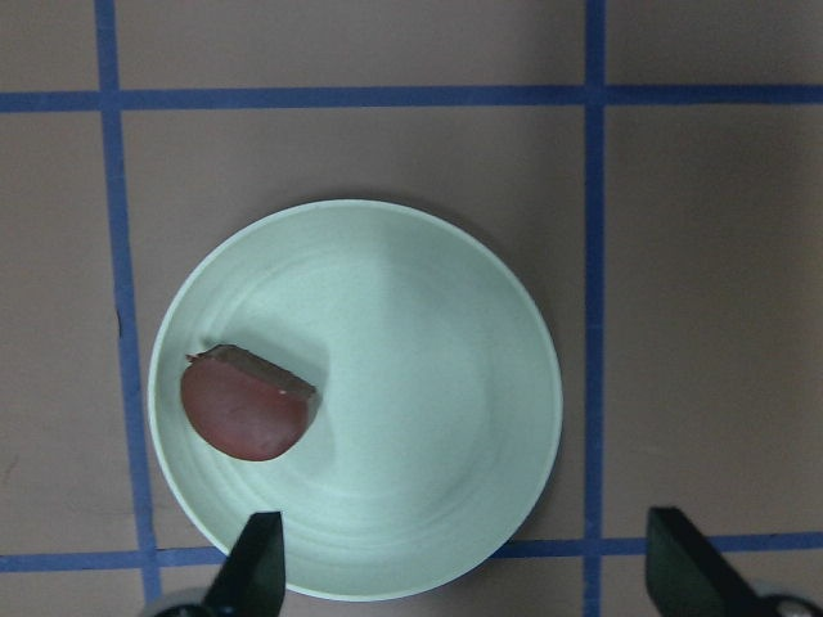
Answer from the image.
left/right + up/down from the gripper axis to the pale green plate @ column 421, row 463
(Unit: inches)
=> left 0.4 inches, then down 1.6 inches
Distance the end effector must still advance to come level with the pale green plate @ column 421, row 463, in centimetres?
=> approximately 15.0 centimetres
